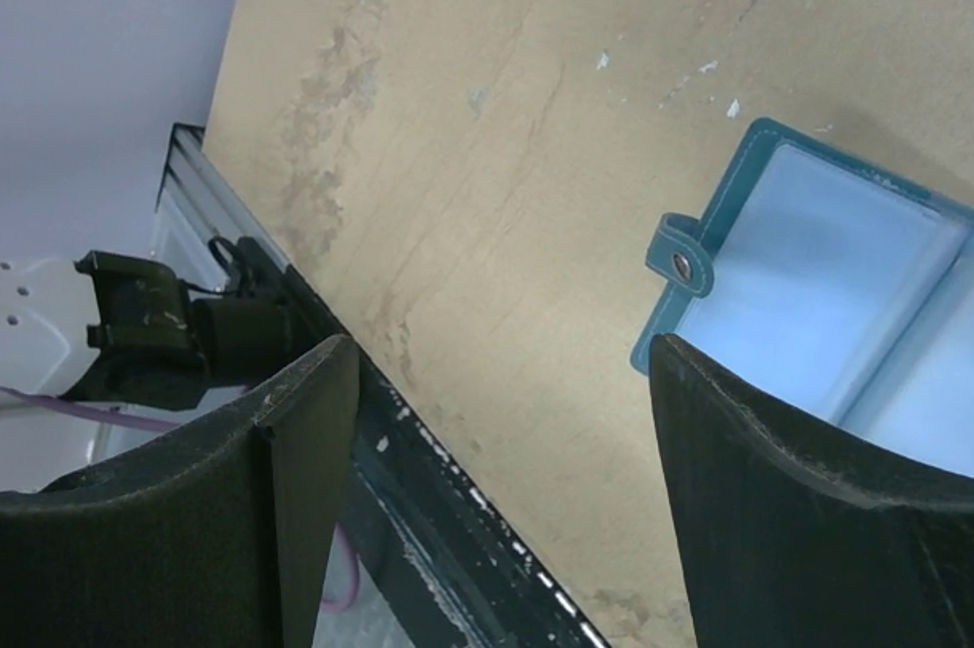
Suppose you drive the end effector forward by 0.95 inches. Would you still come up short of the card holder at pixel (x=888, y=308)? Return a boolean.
True

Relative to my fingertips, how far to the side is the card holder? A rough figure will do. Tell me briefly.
Just about 5 inches to the right.

